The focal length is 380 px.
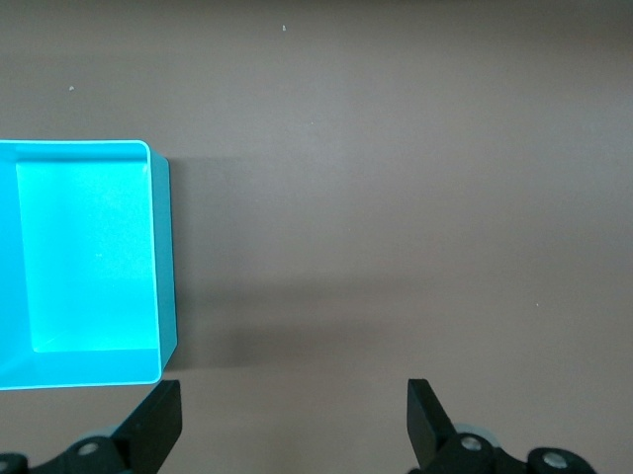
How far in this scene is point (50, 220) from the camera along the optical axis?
575mm

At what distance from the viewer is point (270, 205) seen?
1.948 feet

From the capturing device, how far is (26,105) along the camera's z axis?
55.5cm

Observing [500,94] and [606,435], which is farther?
[606,435]

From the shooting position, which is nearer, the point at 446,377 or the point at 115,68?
the point at 115,68

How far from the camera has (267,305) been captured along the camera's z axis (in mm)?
612

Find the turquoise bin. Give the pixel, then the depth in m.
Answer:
[163,257], 0.542 m

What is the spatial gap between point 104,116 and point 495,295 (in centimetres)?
67.4

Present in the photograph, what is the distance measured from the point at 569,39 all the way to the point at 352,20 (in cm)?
34.2

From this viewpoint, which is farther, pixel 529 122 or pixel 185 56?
pixel 529 122

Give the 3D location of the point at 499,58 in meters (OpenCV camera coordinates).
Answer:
(0.280, -0.284, 0.590)

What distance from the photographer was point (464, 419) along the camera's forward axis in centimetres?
65.6

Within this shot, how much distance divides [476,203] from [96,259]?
1.976 feet

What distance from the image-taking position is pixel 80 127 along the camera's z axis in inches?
22.17

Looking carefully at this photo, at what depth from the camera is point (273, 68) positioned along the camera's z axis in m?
0.570

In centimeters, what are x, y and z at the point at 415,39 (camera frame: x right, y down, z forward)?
(14.6, -30.8, 57.9)

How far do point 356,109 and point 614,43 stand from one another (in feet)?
1.381

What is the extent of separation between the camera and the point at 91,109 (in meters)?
0.561
